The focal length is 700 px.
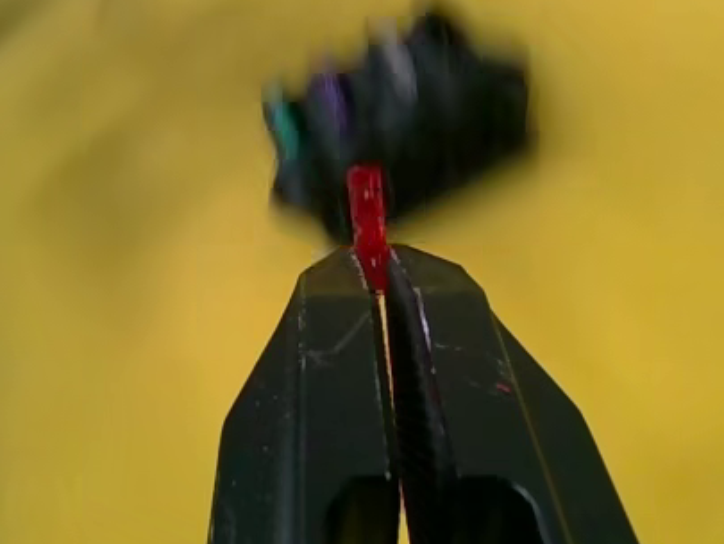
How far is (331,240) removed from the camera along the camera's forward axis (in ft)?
0.650

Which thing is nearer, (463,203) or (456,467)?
(456,467)

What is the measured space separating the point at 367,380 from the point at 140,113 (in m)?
0.202

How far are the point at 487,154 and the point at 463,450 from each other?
0.415 feet

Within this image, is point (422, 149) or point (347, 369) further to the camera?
point (422, 149)

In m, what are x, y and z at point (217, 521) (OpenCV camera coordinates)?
(-0.012, 0.021, 0.059)

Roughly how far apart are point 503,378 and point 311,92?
135 millimetres

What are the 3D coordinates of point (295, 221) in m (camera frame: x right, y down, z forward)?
(-0.020, -0.015, 0.206)

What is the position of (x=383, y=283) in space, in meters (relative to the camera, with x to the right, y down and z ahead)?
(0.003, 0.001, 0.088)

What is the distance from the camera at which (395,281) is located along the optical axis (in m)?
0.085

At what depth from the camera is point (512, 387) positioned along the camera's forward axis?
6.9cm

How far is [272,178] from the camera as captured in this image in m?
0.213

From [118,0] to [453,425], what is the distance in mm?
259

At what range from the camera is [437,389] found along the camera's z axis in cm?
6.7

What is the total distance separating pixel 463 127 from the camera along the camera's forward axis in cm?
17.4

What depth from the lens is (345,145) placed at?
17.9cm

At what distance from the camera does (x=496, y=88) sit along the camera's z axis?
0.171 meters

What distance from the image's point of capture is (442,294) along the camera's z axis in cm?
7.9

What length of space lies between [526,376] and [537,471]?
0.40 inches

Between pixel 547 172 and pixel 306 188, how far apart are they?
0.207ft

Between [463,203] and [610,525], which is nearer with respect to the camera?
[610,525]
